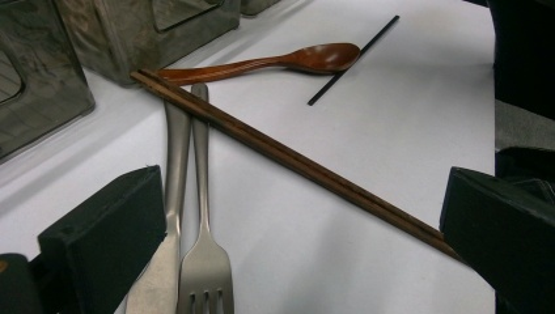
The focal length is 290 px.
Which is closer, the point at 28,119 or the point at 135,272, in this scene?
the point at 135,272

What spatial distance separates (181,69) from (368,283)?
0.652 feet

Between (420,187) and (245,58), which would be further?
(245,58)

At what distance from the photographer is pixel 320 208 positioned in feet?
0.551

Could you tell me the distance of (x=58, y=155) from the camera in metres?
0.167

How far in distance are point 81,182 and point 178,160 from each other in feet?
0.175

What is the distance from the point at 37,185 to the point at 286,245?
0.139 meters

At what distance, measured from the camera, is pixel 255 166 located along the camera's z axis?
182mm

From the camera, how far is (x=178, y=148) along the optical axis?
0.176m

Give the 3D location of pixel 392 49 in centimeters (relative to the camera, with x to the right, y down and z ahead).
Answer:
(12.8, -12.1, 31.7)

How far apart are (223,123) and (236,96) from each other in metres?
0.046

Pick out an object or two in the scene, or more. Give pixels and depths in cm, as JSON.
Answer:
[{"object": "steel fork", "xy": [204, 262], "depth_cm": 13.6}]

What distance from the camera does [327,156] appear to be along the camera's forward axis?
0.643ft

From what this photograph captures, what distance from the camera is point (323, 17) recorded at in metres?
0.347

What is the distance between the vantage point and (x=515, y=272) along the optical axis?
6.5 cm

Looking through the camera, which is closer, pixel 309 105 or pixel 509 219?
pixel 509 219

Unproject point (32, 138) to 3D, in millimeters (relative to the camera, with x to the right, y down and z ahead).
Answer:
(-146, -11, 167)

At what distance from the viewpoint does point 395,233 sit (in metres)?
0.164
